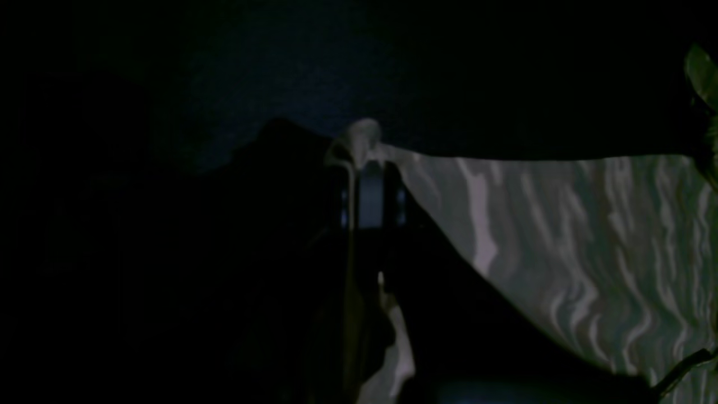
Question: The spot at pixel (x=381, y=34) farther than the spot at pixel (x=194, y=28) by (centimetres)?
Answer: around 3.4 centimeters

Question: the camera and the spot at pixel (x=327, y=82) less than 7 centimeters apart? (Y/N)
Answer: N

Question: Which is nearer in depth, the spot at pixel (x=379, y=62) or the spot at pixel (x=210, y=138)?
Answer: the spot at pixel (x=210, y=138)

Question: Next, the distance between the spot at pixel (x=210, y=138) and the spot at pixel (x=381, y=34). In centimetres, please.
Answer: around 11.6 centimeters

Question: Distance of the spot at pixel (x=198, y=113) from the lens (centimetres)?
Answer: around 14.3 centimeters

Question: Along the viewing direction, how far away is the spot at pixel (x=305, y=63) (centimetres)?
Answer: around 16.4 centimeters

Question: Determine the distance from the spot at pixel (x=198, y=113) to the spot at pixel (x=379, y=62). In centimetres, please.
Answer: around 10.3 centimeters

